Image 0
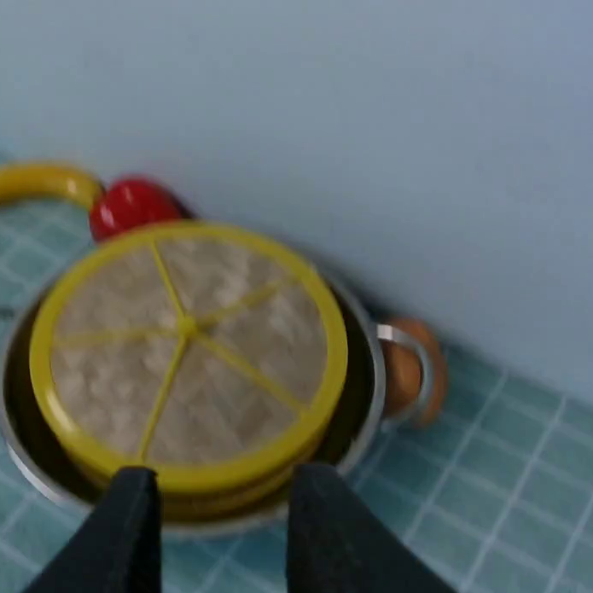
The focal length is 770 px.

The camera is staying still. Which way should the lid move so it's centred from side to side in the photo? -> right
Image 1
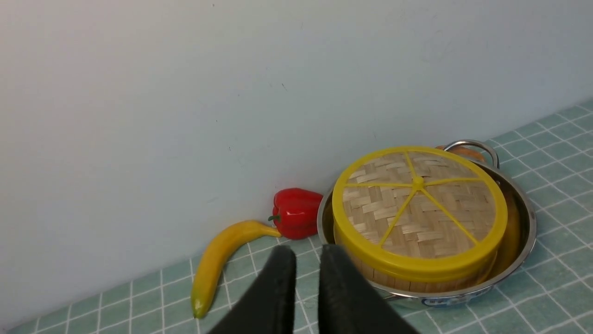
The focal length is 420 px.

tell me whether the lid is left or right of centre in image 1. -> right
